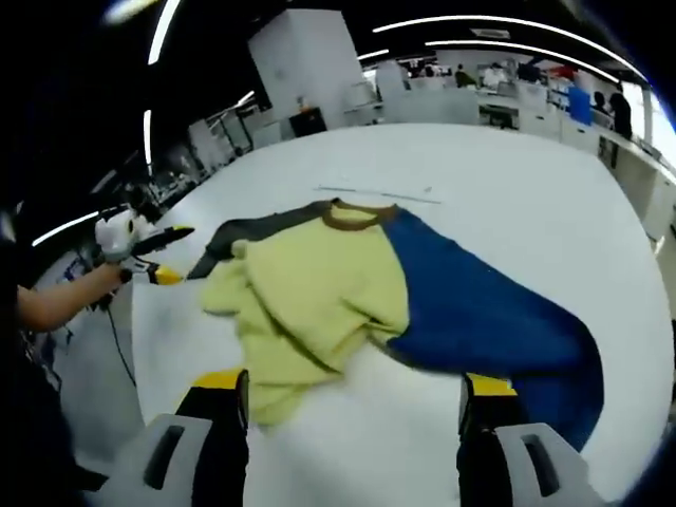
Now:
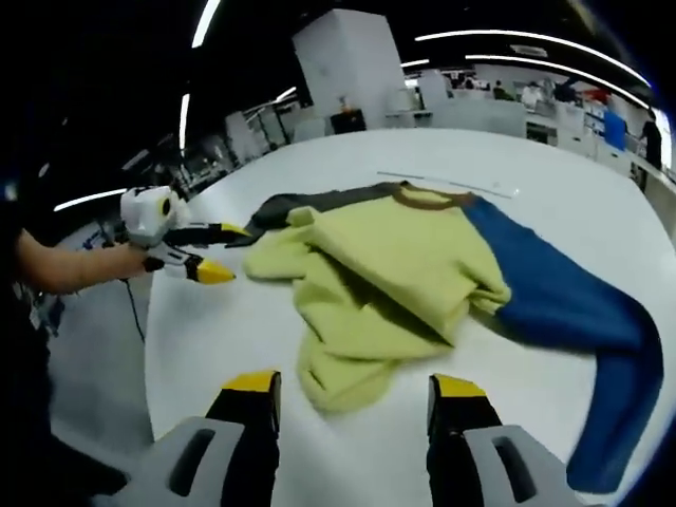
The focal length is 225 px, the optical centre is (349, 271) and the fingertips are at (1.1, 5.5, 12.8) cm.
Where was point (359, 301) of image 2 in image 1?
[278, 332]
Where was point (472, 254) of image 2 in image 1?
[380, 277]
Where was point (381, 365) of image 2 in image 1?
[291, 389]
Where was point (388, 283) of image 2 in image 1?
[286, 322]
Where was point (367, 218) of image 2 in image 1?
[294, 245]
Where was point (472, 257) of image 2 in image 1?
[380, 281]
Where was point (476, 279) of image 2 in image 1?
[366, 313]
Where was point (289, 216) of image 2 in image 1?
[233, 247]
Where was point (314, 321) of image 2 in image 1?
[247, 351]
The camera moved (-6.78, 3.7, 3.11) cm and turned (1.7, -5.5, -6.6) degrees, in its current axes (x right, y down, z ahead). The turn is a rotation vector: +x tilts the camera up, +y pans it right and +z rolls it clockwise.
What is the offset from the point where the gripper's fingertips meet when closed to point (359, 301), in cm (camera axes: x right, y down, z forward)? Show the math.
In image 1: (278, 332)
Lens distortion: too large to triangulate
Estimated depth ≈ 19.1 cm
Right of the camera = (x - centre x) × depth / focal length = (359 - 349) × 19.1 / 225 = 0.8 cm
Down from the camera = (y - centre y) × depth / focal length = (301 - 271) × 19.1 / 225 = 2.5 cm
From the fingertips = (right, down, depth) - fingertips = (0.8, 2.5, 19.1) - (1.1, 5.5, 12.8) = (-0.3, -3.0, 6.3) cm
Between the fingers? no
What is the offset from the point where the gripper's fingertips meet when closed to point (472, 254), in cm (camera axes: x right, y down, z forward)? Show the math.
In image 1: (380, 277)
Lens distortion: too large to triangulate
Estimated depth ≈ 19.9 cm
Right of the camera ≈ 12.2 cm
Down from the camera ≈ -1.8 cm
From the fingertips = (right, down, depth) - fingertips = (12.2, -1.8, 19.9) - (1.1, 5.5, 12.8) = (11.1, -7.3, 7.1) cm
Between the fingers? no
